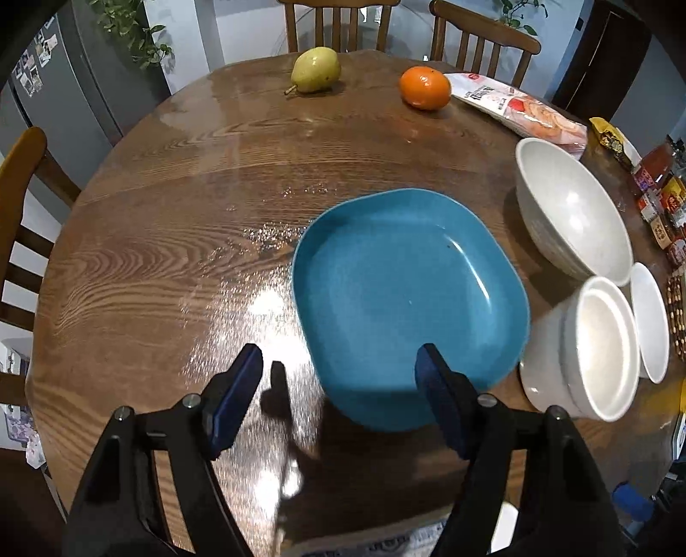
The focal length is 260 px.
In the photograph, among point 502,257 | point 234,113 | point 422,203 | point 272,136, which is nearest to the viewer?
point 502,257

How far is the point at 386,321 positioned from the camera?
0.147 metres

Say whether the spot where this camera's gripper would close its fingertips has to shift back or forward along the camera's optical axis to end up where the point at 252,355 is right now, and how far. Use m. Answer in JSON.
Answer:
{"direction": "back", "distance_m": 0.028}

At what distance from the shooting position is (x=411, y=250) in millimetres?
164

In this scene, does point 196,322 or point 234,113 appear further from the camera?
point 234,113

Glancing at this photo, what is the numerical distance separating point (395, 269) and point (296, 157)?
13.2 centimetres

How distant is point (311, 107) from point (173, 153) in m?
0.161

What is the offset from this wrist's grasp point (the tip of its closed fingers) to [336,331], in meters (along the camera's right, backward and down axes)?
(-0.004, -0.011, -0.007)

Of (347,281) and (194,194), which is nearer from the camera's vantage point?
(347,281)

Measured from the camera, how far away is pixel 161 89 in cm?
75.8

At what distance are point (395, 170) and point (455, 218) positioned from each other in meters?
0.073

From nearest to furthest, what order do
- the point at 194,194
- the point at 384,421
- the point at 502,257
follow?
1. the point at 384,421
2. the point at 502,257
3. the point at 194,194

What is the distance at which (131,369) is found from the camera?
128 mm

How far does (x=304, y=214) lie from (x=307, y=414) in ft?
0.430

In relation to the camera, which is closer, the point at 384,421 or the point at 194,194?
the point at 384,421

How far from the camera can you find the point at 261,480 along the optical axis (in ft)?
0.358

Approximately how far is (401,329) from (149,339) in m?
0.164

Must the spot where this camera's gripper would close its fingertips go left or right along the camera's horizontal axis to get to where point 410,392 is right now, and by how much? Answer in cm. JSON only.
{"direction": "right", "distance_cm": 3.6}

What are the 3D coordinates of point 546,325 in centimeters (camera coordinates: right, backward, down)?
(11.9, -11.9, 2.7)

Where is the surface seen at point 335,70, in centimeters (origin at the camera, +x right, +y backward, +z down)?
(-1.0, -23.3, -24.2)

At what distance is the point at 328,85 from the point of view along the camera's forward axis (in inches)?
9.75

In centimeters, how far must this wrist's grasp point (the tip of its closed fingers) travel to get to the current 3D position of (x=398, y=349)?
3.3

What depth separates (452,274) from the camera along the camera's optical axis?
160 mm

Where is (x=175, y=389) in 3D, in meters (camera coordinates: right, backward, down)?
(-0.104, -0.127, 0.067)

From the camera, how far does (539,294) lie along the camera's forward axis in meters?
0.164

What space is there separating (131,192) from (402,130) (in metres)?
0.287

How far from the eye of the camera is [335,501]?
10.7 centimetres
